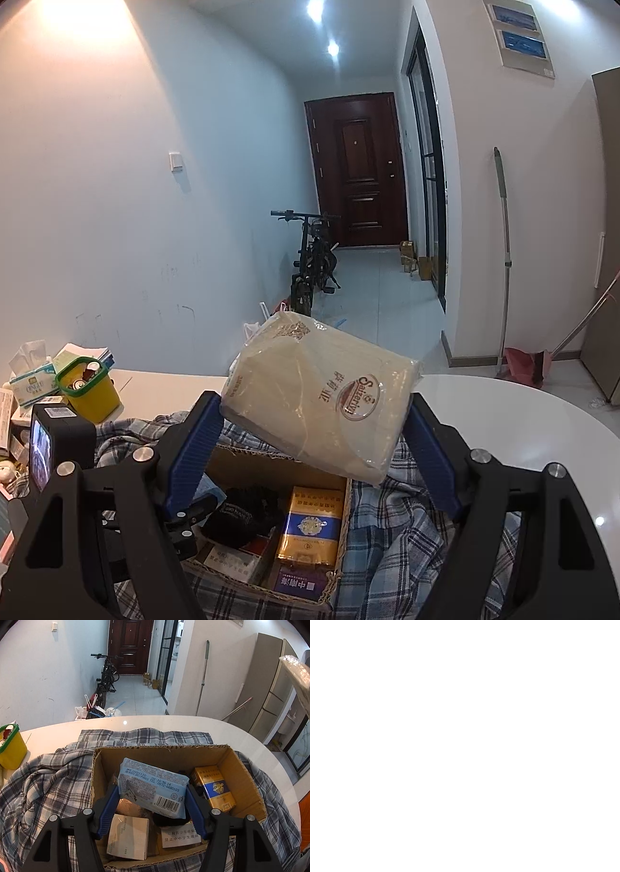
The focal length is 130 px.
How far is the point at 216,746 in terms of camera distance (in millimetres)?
178

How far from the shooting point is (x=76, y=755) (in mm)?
210

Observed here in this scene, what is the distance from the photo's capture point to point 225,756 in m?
0.20

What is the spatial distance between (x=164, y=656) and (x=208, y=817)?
2.71m

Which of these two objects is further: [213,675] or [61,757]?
[213,675]

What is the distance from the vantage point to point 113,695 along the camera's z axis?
7.144ft

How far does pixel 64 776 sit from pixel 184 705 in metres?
1.50

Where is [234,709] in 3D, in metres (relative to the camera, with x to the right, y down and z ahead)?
(1.207, -0.579, 1.612)

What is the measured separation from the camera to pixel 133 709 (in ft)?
6.19

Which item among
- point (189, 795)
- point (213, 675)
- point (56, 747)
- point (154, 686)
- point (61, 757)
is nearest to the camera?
point (189, 795)

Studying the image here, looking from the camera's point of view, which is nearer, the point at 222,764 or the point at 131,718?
the point at 222,764

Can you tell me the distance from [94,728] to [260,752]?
59.1 centimetres

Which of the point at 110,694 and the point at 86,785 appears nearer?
the point at 86,785

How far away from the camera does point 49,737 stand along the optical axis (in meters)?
0.27

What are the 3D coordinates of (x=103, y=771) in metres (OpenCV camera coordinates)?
(-0.070, 0.033, 0.161)

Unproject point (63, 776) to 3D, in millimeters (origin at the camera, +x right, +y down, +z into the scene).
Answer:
(-174, 55, 189)

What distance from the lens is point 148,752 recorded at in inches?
6.22

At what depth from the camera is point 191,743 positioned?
323 millimetres

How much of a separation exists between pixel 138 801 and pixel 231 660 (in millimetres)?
1753

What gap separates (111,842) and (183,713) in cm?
160.9

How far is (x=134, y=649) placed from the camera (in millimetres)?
2853

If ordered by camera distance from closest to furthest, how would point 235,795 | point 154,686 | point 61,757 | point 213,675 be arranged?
point 235,795 → point 61,757 → point 213,675 → point 154,686

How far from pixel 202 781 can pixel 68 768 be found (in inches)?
9.33
